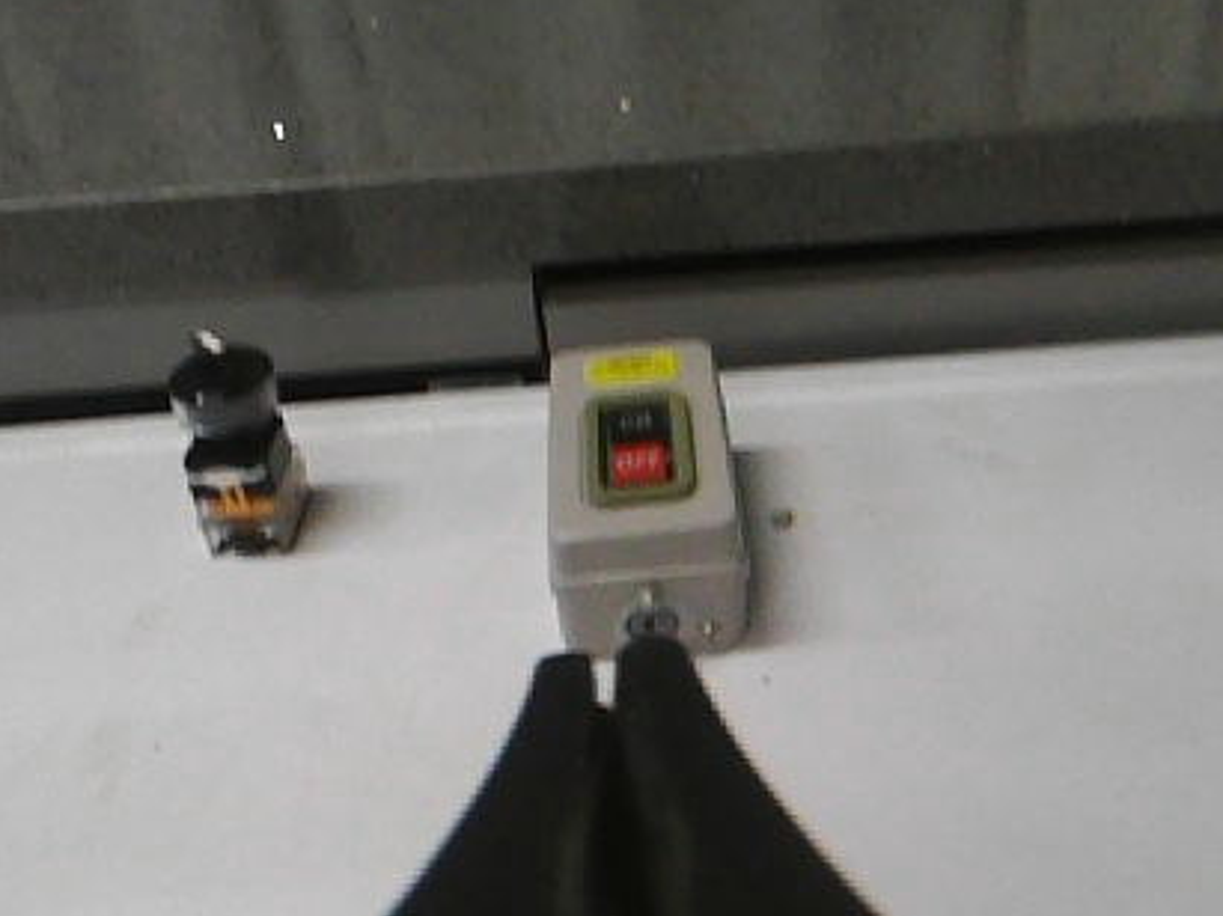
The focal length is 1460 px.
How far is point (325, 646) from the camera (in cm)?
46.3
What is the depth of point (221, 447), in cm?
48.0
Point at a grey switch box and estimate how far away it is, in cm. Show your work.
Location: (644, 495)
Edges: (550, 503), (737, 493)
Size in the image = sqrt((737 - 550)**2 + (503 - 493)**2) = 187 px
Actual size ~ 5.6 cm
Depth = focal length * actual size / size in the image = 1460 * 5.6 / 187 = 43.7 cm
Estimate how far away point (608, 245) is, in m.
0.540
